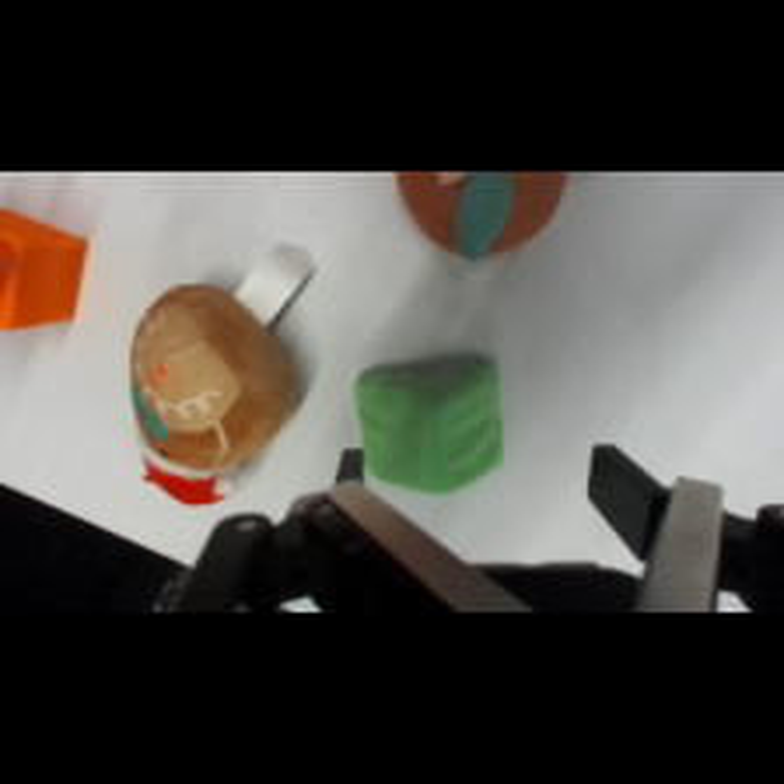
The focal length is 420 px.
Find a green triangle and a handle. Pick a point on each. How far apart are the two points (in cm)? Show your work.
Green triangle: pixel (428, 421), depth ≈ 25.4 cm
Handle: pixel (278, 285), depth ≈ 25.3 cm
Gap across the image ≈ 12.2 cm
Depth gap = 25.4 - 25.3 = 0.1 cm
Straight-line distance = sqrt(gap across the image^2 + depth gap^2) = sqrt(12.2^2 + 0.1^2) = 12.2 cm
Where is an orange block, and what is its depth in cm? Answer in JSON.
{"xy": [40, 267], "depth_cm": 24.5}
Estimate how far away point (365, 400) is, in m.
0.274
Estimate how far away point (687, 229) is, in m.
0.266
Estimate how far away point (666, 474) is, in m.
0.315
